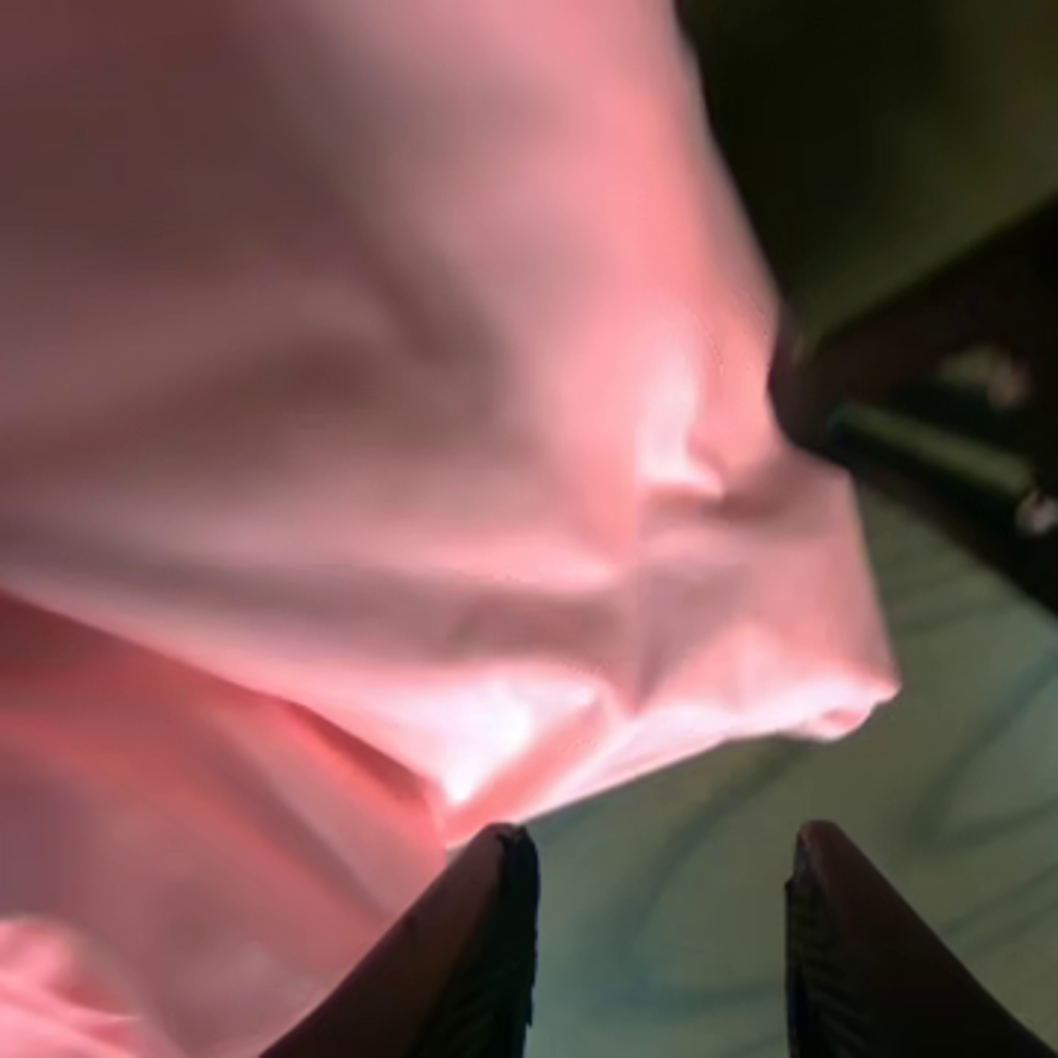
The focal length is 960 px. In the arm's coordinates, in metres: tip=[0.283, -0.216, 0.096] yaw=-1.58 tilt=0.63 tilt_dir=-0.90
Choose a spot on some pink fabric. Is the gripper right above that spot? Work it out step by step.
Pink fabric: pixel (271, 530)
Going straight down, the gripper lands at: (410, 696)
Gap right in the picture ≈ -0.021 m
Gap up in the picture ≈ 0.029 m
Picture right, in the arm's axes = (cos(yaw), sin(yaw)) = (cos(-1.58), sin(-1.58)) = (-0.009, -1.000)
Picture up, in the arm's axes = (-sin(yaw), cos(yaw)) = (1.000, -0.009)
Move = gap right × picture right + gap up × picture up = -0.021 × (-0.009, -1.000) + 0.029 × (1.000, -0.009) = (0.029, 0.021) m
Target = tip + move = (0.283, -0.216) + (0.029, 0.021) = (0.312, -0.195) m
Length of the move = √(0.029² + 0.021²) = 0.036 m
Lined up (within 0.02 m)? 0.036 ≥ 0.02, so no
